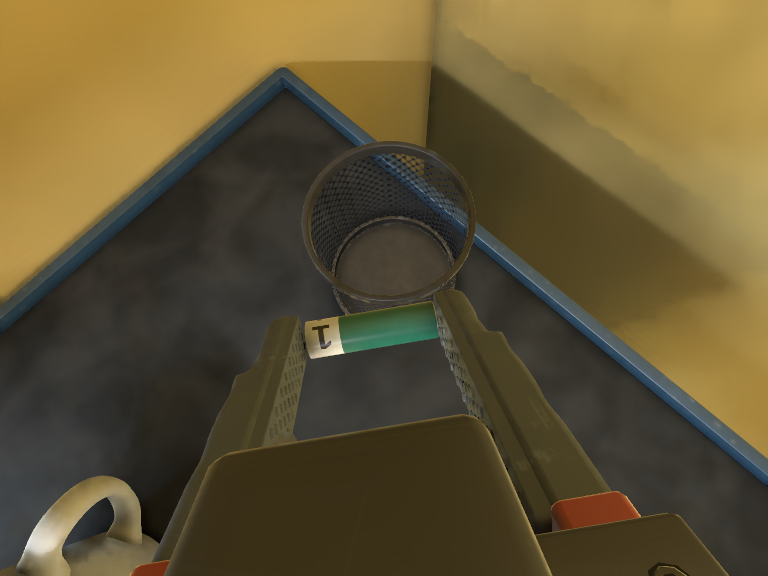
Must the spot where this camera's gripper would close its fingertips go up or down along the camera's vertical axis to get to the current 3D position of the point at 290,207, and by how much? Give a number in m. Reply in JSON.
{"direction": "up", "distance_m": 0.071}

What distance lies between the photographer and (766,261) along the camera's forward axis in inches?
15.44

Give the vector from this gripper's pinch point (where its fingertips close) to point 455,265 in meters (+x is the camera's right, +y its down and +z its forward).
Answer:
(0.038, -0.023, 0.032)

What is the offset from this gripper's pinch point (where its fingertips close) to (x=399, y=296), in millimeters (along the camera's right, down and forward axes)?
(12, -10, 29)

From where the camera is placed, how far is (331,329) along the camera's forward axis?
161mm

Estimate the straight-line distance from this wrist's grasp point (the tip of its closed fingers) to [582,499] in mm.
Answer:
105

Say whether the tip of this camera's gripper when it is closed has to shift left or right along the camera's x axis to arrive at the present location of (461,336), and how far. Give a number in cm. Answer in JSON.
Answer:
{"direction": "right", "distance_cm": 2.8}

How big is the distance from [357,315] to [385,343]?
1.5 centimetres

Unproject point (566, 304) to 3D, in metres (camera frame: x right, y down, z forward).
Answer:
(0.116, 0.010, 0.281)

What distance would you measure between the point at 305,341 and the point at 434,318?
48mm

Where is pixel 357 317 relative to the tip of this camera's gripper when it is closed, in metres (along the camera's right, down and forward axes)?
(-0.004, -0.002, -0.005)

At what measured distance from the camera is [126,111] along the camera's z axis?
0.913 feet

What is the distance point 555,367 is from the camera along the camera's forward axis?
0.281 m

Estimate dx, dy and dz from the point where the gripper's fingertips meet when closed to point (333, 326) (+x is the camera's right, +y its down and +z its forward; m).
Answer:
(-0.013, 0.001, -0.007)

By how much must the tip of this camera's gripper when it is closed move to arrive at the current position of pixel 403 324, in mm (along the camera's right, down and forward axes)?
(13, 0, -8)

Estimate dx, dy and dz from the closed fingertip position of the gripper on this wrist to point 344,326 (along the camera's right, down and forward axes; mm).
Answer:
(-9, 1, -7)

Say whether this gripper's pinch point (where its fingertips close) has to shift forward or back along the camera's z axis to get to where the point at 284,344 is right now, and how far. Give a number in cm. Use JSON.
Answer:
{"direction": "back", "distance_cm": 2.5}

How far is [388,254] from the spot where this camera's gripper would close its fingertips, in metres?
0.140

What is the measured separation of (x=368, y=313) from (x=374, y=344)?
12 mm

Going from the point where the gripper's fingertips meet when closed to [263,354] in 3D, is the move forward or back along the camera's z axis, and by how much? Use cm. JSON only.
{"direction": "back", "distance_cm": 2.9}
